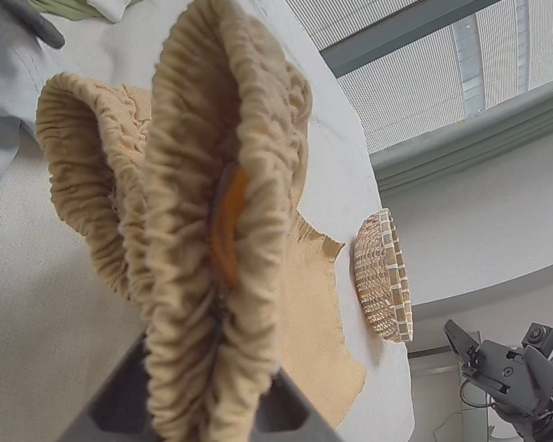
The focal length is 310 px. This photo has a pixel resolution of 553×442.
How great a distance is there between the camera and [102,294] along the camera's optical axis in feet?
0.525

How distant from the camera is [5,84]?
0.091 metres

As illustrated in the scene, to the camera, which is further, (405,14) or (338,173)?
(405,14)

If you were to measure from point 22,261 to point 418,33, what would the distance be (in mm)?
1548

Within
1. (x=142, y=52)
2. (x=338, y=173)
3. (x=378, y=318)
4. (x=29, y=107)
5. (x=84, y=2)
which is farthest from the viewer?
(x=338, y=173)

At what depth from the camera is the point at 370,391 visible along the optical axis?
56.8 centimetres

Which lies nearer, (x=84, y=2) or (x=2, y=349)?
(x=2, y=349)

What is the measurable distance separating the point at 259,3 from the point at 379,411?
2.987ft

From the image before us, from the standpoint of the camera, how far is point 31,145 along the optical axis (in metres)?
0.129

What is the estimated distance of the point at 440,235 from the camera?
1976 mm

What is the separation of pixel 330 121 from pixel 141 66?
68.0 centimetres

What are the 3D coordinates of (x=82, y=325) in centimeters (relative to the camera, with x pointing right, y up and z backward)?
(-10.1, -6.2, -14.5)

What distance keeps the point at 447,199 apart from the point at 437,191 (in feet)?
0.290

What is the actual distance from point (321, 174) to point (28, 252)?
52.9 cm

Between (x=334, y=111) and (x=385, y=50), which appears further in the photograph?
(x=385, y=50)

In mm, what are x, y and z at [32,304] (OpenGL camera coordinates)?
(-116, -48, -121)

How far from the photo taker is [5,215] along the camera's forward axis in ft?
0.373

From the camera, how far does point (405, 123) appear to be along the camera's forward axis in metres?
1.702

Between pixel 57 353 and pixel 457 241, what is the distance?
219.0cm

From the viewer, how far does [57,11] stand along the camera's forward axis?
5.78 inches

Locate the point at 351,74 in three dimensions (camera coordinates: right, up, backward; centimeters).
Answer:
(38.8, 67.5, -137.9)

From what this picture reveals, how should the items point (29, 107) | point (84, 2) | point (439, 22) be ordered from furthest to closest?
point (439, 22)
point (84, 2)
point (29, 107)

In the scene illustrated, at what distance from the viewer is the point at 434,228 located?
78.60 inches
